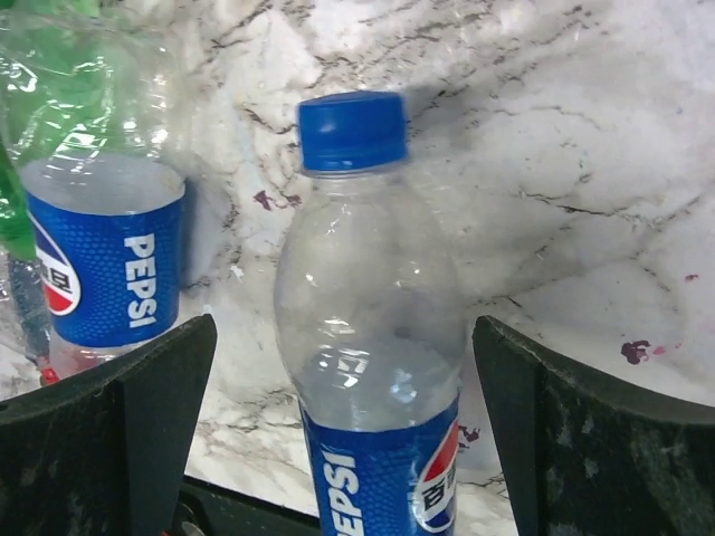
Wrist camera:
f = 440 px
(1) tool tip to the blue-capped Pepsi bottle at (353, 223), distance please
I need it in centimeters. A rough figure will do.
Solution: 4 cm.
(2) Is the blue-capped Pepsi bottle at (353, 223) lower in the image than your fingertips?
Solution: No.
